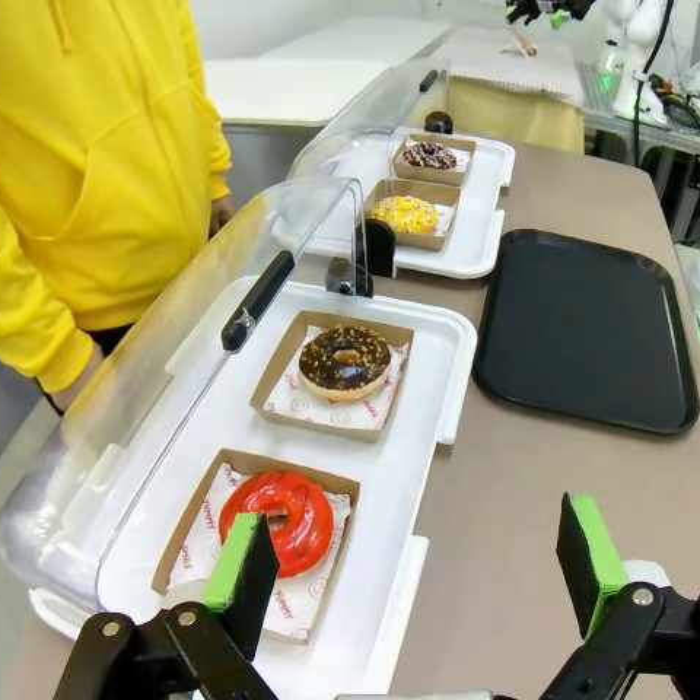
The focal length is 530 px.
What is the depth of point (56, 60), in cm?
37.9
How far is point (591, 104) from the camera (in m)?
1.68
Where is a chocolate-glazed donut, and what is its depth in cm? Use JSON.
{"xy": [347, 360], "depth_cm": 53.3}
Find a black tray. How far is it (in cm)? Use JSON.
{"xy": [581, 334], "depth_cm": 61.0}
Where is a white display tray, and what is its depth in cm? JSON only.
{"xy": [470, 254], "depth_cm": 70.4}
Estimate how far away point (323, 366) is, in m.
0.52
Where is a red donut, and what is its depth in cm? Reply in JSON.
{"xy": [285, 495], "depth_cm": 40.4}
